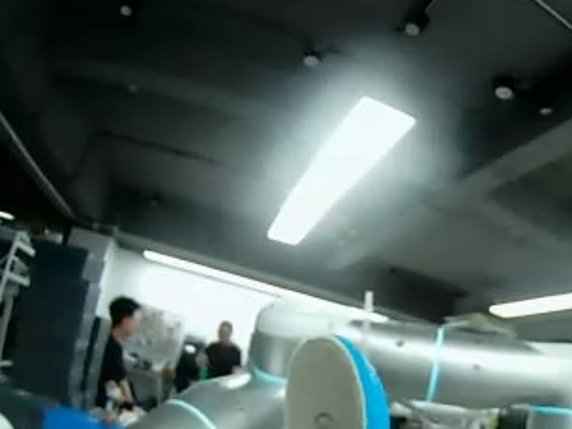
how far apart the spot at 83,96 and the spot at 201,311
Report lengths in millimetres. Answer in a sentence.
A straight line from the spot at 83,96 to the spot at 201,311 would be 3050 mm long.

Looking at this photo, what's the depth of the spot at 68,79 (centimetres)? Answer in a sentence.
The spot at 68,79 appears at a camera distance of 314.5 cm.

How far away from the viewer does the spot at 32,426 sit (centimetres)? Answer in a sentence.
From where the picture was taken, the spot at 32,426 is about 113.9 cm away.

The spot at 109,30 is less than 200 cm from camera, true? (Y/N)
N

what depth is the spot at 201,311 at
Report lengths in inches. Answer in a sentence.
Looking through the camera, the spot at 201,311 is about 195.9 in away.

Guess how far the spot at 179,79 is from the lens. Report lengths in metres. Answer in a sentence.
From the viewpoint of this photo, the spot at 179,79 is 2.857 m away.

